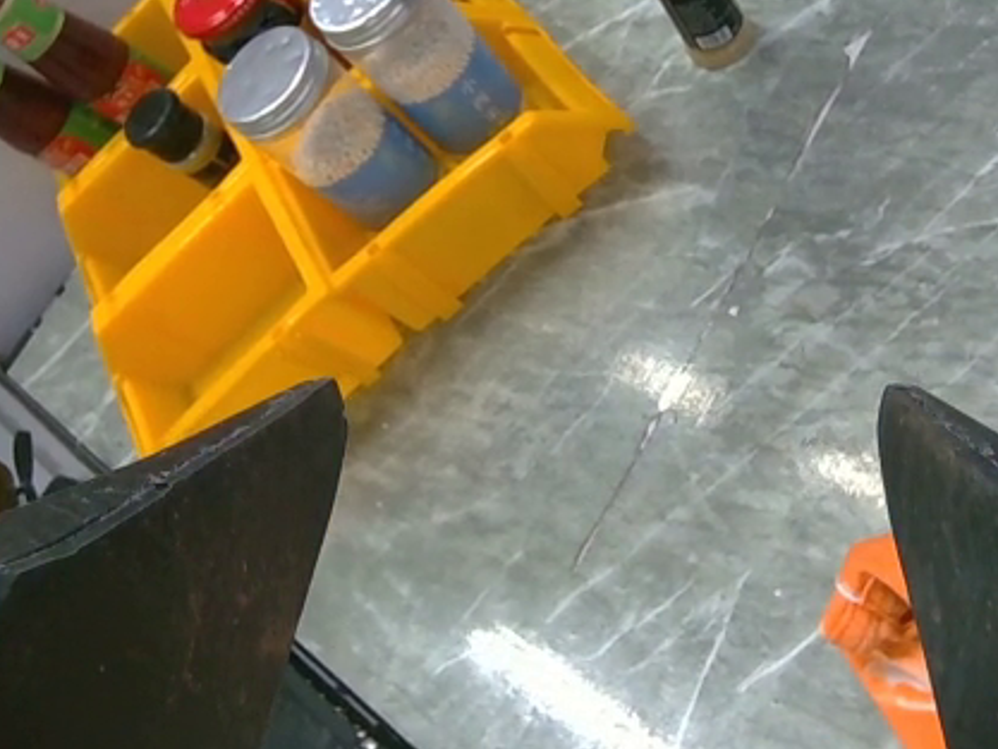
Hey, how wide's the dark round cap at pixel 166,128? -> About 4.1 cm.
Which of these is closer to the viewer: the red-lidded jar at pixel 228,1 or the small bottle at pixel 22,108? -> That's the red-lidded jar.
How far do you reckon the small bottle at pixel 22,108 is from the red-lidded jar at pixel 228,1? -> My estimate is 21.2 cm.
